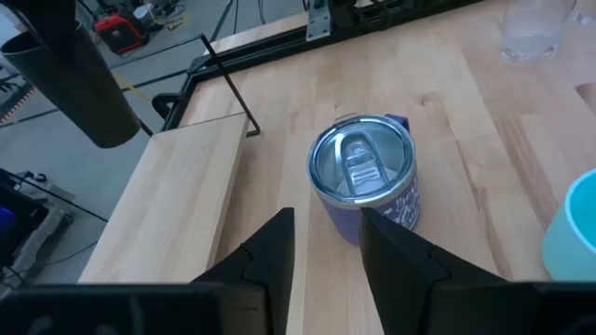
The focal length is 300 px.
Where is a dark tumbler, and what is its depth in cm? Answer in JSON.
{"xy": [73, 79], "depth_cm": 30.2}
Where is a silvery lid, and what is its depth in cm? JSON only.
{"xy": [360, 154], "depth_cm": 27.9}
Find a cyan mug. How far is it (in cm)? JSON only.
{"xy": [570, 236], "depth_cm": 20.1}
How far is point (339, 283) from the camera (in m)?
0.317
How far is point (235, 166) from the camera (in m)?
0.421
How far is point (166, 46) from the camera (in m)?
3.383
